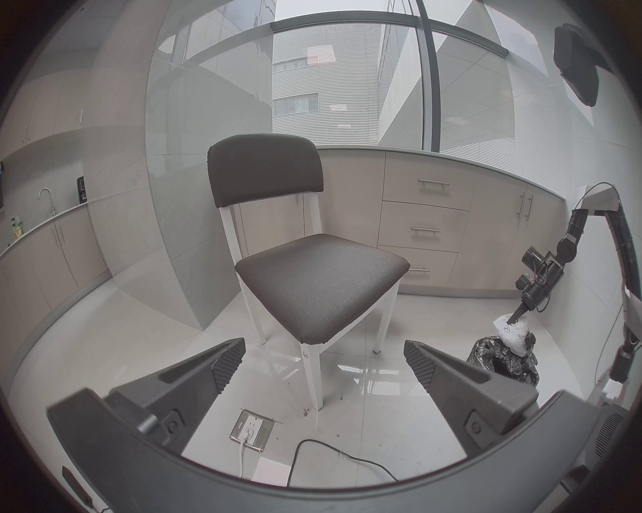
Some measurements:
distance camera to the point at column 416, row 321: 80 cm
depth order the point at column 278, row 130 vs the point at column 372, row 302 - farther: the point at column 278, row 130
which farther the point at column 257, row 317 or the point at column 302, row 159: the point at column 257, row 317
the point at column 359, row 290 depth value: 34 cm
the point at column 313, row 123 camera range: 112 cm
